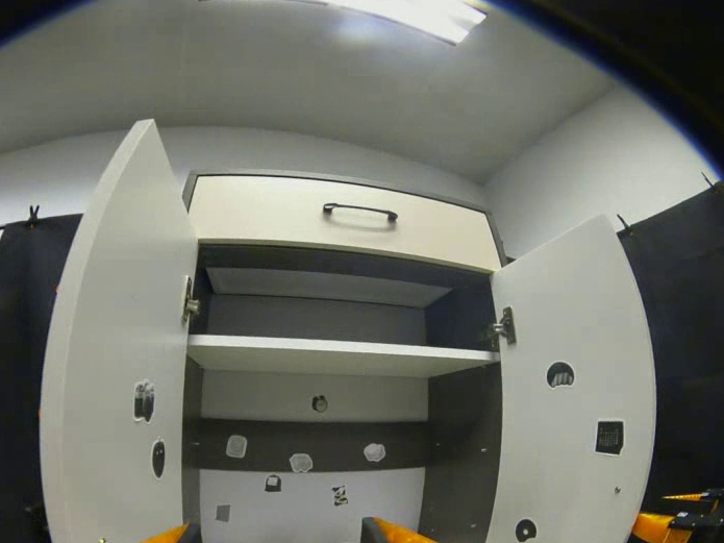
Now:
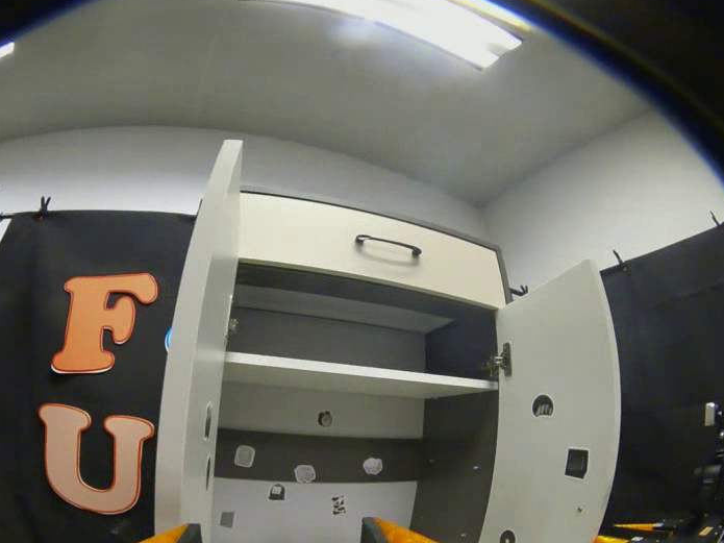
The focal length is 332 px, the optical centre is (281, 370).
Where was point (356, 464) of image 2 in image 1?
[357, 451]
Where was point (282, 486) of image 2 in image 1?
[278, 476]
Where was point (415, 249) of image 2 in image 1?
[390, 214]
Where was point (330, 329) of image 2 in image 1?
[319, 310]
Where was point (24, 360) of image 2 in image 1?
[23, 364]
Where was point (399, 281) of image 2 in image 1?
[375, 248]
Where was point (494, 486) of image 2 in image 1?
[503, 469]
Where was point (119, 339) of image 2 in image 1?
hidden
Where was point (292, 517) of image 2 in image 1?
[290, 509]
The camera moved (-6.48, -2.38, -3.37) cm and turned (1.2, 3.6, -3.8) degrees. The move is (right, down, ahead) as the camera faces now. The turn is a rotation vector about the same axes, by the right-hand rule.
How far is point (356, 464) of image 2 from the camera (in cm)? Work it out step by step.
In image 1: (357, 451)
Lens distortion: too large to triangulate
Depth ≈ 71.2 cm
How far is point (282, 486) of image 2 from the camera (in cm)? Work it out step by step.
In image 1: (278, 476)
Lens distortion: too large to triangulate
Depth ≈ 67.9 cm
